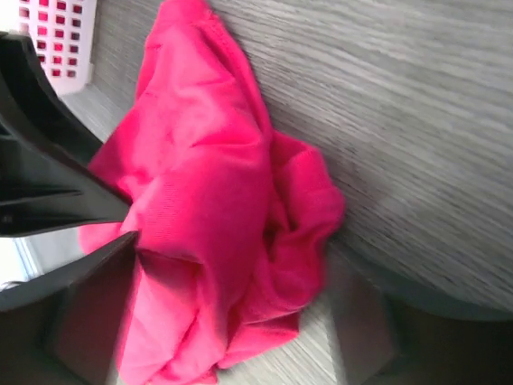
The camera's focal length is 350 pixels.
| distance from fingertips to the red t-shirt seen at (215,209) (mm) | 24 |
